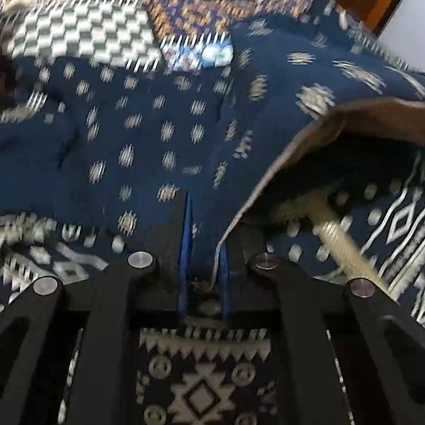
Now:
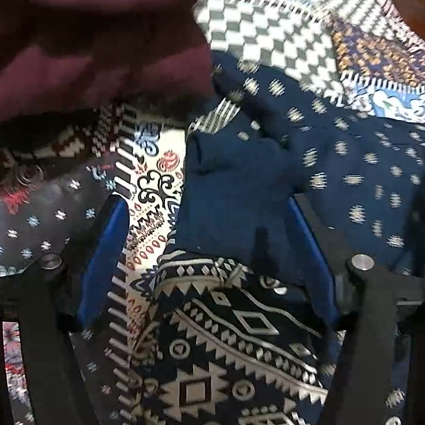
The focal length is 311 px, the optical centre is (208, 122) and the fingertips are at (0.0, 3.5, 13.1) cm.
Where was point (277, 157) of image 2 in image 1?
[61, 125]
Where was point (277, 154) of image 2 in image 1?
[61, 123]
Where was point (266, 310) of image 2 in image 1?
[78, 255]
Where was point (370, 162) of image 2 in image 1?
[157, 107]
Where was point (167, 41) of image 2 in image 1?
out of view
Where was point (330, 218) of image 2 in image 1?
[109, 161]
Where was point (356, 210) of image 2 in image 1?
[126, 149]
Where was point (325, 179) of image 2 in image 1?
[98, 130]
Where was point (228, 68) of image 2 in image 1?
[26, 67]
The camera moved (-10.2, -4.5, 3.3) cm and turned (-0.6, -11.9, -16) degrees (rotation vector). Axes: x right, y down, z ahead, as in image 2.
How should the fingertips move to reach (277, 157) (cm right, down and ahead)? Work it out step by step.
Match in image 1: (61, 125)
Lens distortion: too large to triangulate
Estimated depth ≈ 19.4 cm
Right of the camera = (x - centre x) · depth / focal length = (277 - 208) · 19.4 / 311 = 4.3 cm
Down from the camera = (y - centre y) · depth / focal length = (157 - 122) · 19.4 / 311 = 2.2 cm
From the fingertips = (right, down, depth) - fingertips = (4.3, 2.2, 19.4) - (0.0, 3.5, 13.1) = (4.3, -1.3, 6.3) cm
Is that point where the fingertips would close? no
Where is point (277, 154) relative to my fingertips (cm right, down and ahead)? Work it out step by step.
Match in image 1: (61, 123)
Lens distortion: too large to triangulate
Estimated depth ≈ 19.5 cm
Right of the camera = (x - centre x) · depth / focal length = (277 - 208) · 19.5 / 311 = 4.3 cm
Down from the camera = (y - centre y) · depth / focal length = (154 - 122) · 19.5 / 311 = 2.0 cm
From the fingertips = (right, down, depth) - fingertips = (4.3, 2.0, 19.5) - (0.0, 3.5, 13.1) = (4.3, -1.5, 6.4) cm
Is that point where the fingertips would close? no
